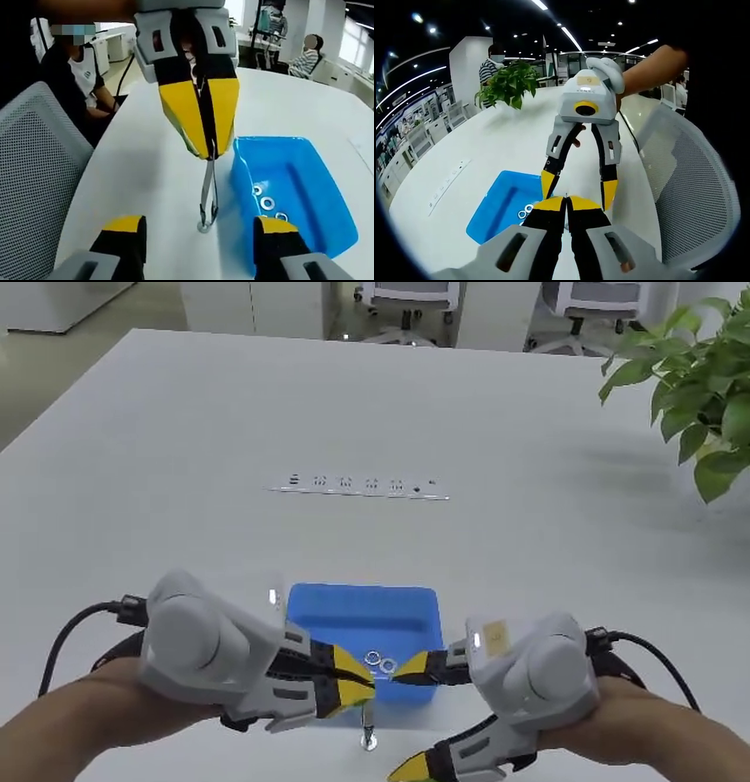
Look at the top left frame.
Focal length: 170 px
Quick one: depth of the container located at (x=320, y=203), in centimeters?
The camera depth at the container located at (x=320, y=203) is 15.5 cm.
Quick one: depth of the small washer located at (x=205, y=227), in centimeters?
The camera depth at the small washer located at (x=205, y=227) is 16.8 cm.
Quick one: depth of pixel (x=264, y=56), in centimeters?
The camera depth at pixel (x=264, y=56) is 190.4 cm.
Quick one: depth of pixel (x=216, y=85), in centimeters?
The camera depth at pixel (x=216, y=85) is 9.9 cm.
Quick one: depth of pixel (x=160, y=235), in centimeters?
The camera depth at pixel (x=160, y=235) is 16.1 cm.
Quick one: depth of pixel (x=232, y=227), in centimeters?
The camera depth at pixel (x=232, y=227) is 16.6 cm.
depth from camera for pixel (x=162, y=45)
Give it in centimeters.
Pixel (x=162, y=45) lies at roughly 10.4 cm from the camera.
